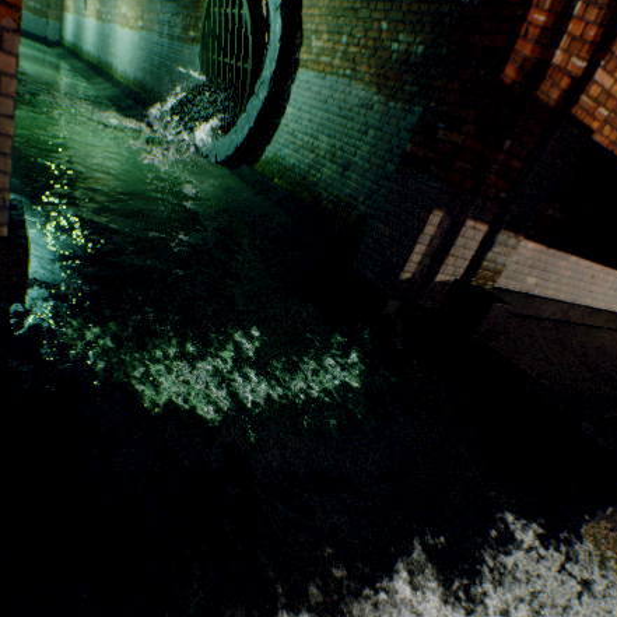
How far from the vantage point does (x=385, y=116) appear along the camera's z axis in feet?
18.9

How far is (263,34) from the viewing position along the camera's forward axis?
7.65 metres

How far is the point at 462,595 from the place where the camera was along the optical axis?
2.68 m

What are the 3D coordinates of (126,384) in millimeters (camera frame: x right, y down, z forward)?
(-1040, 439, 2446)

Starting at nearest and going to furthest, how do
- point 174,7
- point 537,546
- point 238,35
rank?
point 537,546
point 238,35
point 174,7

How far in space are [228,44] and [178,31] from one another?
450 cm

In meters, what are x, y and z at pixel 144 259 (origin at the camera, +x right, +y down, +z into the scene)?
(-1.69, -0.47, 4.56)

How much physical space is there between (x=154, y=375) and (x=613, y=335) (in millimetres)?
6917

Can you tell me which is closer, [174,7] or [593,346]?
[593,346]

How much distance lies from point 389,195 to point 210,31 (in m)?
6.77

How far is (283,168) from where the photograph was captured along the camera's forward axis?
7510mm

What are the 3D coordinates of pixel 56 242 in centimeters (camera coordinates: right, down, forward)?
(-216, -54, 378)

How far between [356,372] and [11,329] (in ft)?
8.11

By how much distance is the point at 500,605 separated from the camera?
3.51 meters

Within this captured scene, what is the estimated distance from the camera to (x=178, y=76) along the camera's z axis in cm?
1172

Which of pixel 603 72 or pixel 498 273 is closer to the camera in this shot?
pixel 603 72

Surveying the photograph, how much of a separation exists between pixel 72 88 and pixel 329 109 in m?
13.1

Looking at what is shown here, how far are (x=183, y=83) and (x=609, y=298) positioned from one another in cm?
1015

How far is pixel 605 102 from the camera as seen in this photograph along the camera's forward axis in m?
4.21

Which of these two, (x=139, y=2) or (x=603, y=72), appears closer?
(x=603, y=72)

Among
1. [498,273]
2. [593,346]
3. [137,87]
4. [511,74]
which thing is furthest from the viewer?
[137,87]

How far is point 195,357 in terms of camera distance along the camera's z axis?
10.6 ft

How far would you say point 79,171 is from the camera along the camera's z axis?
6643mm
